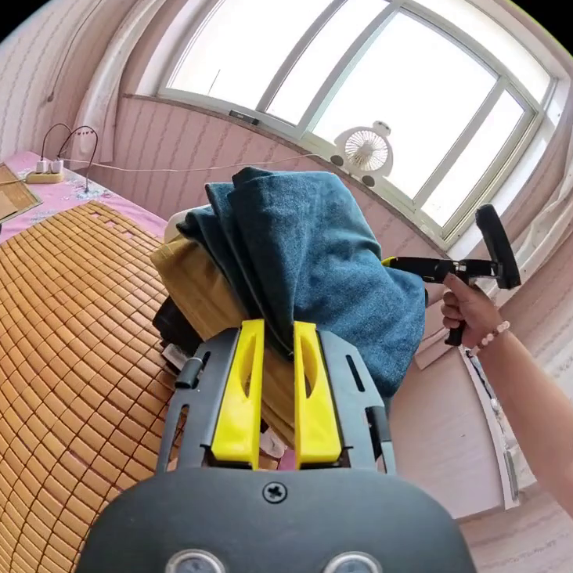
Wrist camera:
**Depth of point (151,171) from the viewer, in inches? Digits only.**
45.7

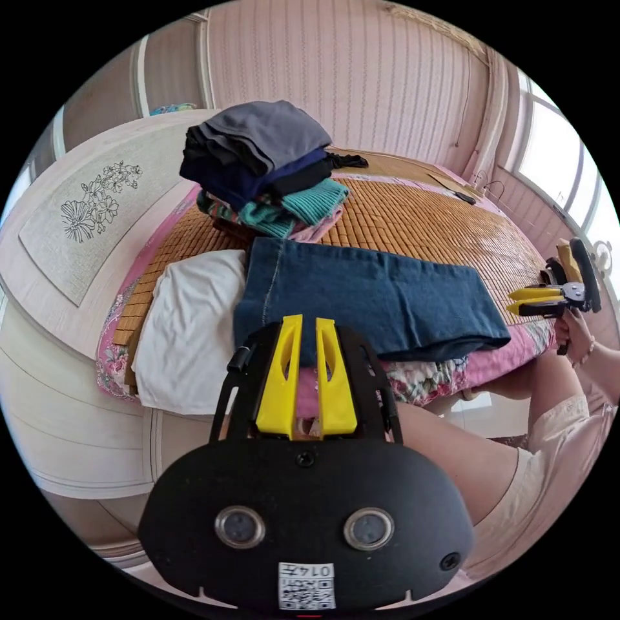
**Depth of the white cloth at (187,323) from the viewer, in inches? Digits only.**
12.4

